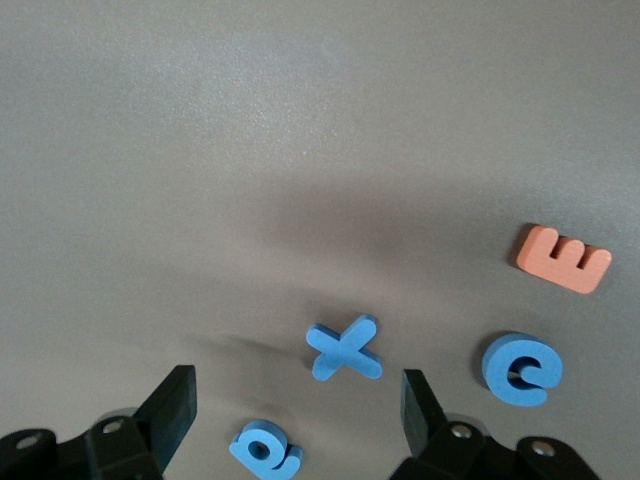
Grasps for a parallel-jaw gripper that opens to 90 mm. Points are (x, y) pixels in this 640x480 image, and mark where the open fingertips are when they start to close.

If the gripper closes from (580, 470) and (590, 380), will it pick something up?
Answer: No

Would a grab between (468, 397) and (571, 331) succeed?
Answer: Yes

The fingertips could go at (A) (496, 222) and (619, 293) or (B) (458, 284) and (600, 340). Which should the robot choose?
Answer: A

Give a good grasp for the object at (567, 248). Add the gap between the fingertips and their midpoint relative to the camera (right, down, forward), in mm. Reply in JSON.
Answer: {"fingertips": [[533, 301], [585, 211]], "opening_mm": 43, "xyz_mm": [100, 6, 164]}

